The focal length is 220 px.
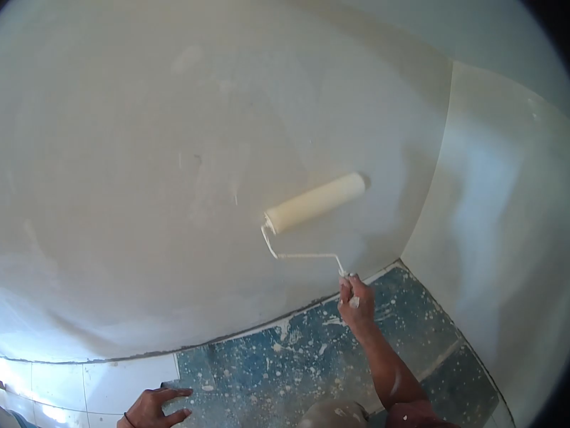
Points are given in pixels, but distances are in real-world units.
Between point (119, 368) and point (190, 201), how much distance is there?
833mm

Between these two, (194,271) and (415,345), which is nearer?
(194,271)

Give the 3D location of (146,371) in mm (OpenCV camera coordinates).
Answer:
(-522, 612, 554)

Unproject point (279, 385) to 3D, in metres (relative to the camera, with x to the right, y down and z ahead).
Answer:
(-0.005, 0.582, 0.578)

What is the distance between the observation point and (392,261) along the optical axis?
1.01 metres

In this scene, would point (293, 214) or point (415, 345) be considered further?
point (415, 345)

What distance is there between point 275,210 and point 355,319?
0.940ft

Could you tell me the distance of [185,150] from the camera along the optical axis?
1.030ft

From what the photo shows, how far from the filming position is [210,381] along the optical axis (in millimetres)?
572

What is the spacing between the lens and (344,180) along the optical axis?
46.9 centimetres

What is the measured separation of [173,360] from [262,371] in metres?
0.34

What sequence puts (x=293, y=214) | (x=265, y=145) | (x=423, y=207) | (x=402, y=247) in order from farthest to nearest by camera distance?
(x=402, y=247) → (x=423, y=207) → (x=293, y=214) → (x=265, y=145)

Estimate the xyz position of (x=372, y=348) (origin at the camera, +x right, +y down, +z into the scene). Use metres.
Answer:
(0.195, 0.282, 0.378)

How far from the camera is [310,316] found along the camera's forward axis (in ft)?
2.61

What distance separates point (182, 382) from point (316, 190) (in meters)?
0.79

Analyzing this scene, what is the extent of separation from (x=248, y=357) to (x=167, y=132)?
749mm

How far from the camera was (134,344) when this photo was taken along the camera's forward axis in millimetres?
533

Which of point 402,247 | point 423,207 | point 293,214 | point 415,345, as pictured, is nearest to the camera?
point 293,214

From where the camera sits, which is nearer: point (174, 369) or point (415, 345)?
point (174, 369)

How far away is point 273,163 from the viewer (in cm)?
40.0

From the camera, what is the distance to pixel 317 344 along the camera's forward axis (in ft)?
2.32

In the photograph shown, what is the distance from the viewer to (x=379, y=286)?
91.3cm

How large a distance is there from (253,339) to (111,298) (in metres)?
0.53
